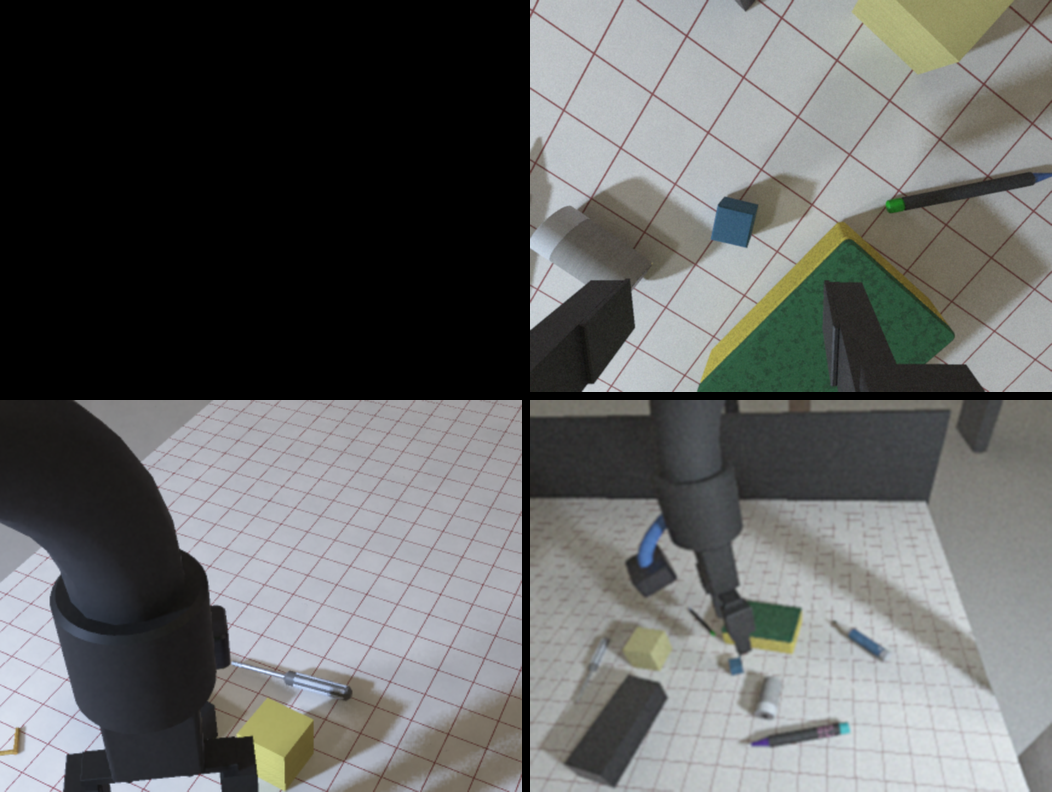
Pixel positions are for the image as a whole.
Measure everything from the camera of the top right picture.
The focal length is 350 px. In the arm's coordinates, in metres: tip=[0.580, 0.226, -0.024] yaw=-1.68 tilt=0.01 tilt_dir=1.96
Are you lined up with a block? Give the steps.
Block: pixel (734, 221)
Spot straight below the gripper: (752, 232)
Offset right in the picture ≈ -0.006 m
Offset up in the picture ≈ 0.011 m
Picture right, in the arm's axes = (cos(yaw), sin(yaw)) = (cos(-1.68), sin(-1.68)) = (-0.109, -0.994)
Picture up, in the arm's axes = (-sin(yaw), cos(yaw)) = (0.994, -0.109)
Move = offset right × picture right + offset up × picture up = -0.006 × (-0.109, -0.994) + 0.011 × (0.994, -0.109) = (0.012, 0.005) m
Target = tip + move = (0.580, 0.226) + (0.012, 0.005) = (0.592, 0.231) m
Length of the move = √(0.012² + 0.005²) = 0.013 m
Lined up (within 0.02 m)? 0.013 < 0.02, so yes
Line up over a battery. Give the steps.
Battery: pixel (587, 249)
Spot straight below the gripper: (752, 232)
Offset right in the picture ≈ -0.075 m
Offset up in the picture ≈ -0.001 m
Picture right, in the arm's axes = (cos(yaw), sin(yaw)) = (cos(-1.68), sin(-1.68)) = (-0.109, -0.994)
Picture up, in the arm's axes = (-sin(yaw), cos(yaw)) = (0.994, -0.109)
Move = offset right × picture right + offset up × picture up = -0.075 × (-0.109, -0.994) + (-0.001) × (0.994, -0.109) = (0.007, 0.075) m
Target = tip + move = (0.580, 0.226) + (0.007, 0.075) = (0.587, 0.301) m
Length of the move = √(0.007² + 0.075²) = 0.075 m
Lined up already (within 0.02 m)? 0.075 ≥ 0.02, so no
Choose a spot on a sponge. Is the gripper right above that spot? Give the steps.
Sponge: pixel (794, 322)
Spot straight below the gripper: (752, 232)
Offset right in the picture ≈ 0.023 m
Offset up in the picture ≈ -0.032 m
Picture right, in the arm's axes = (cos(yaw), sin(yaw)) = (cos(-1.68), sin(-1.68)) = (-0.109, -0.994)
Picture up, in the arm's axes = (-sin(yaw), cos(yaw)) = (0.994, -0.109)
Move = offset right × picture right + offset up × picture up = 0.023 × (-0.109, -0.994) + (-0.032) × (0.994, -0.109) = (-0.034, -0.019) m
Target = tip + move = (0.580, 0.226) + (-0.034, -0.019) = (0.546, 0.207) m
Length of the move = √((-0.034)² + (-0.019)²) = 0.039 m
Lined up (within 0.02 m)? 0.039 ≥ 0.02, so no
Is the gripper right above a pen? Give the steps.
Pen: pixel (965, 191)
Spot straight below the gripper: (752, 232)
Offset right in the picture ≈ 0.107 m
Offset up in the picture ≈ 0.025 m
Picture right, in the arm's axes = (cos(yaw), sin(yaw)) = (cos(-1.68), sin(-1.68)) = (-0.109, -0.994)
Picture up, in the arm's axes = (-sin(yaw), cos(yaw)) = (0.994, -0.109)
Move = offset right × picture right + offset up × picture up = 0.107 × (-0.109, -0.994) + 0.025 × (0.994, -0.109) = (0.013, -0.109) m
Target = tip + move = (0.580, 0.226) + (0.013, -0.109) = (0.593, 0.117) m
Length of the move = √(0.013² + (-0.109)²) = 0.110 m
Lined up (within 0.02 m)? 0.110 ≥ 0.02, so no
